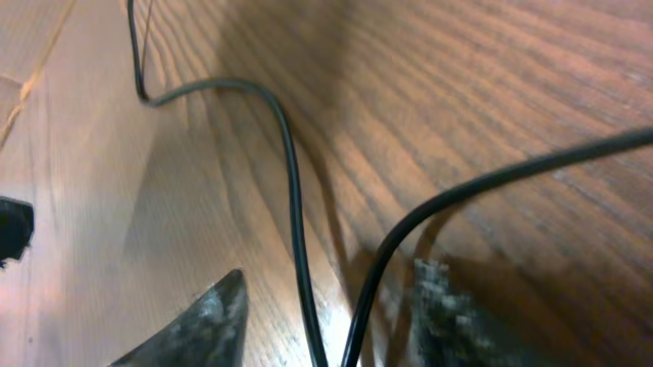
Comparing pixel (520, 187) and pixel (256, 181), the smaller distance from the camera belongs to pixel (520, 187).
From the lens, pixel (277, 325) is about 12.8 centimeters away.
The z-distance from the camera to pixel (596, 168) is 8.2 centimeters.
